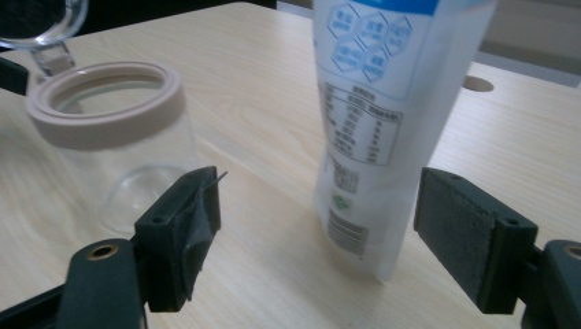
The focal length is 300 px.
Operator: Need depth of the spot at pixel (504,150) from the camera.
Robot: Looks like 27.8 cm.
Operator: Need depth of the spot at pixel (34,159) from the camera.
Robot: Looks like 27.5 cm.
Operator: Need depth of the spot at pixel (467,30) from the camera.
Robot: Looks like 9.7 cm.
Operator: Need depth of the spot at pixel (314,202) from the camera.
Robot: Looks like 23.3 cm.
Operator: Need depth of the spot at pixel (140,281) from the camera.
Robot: Looks like 6.5 cm.
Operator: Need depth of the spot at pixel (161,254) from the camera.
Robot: Looks like 6.6 cm.
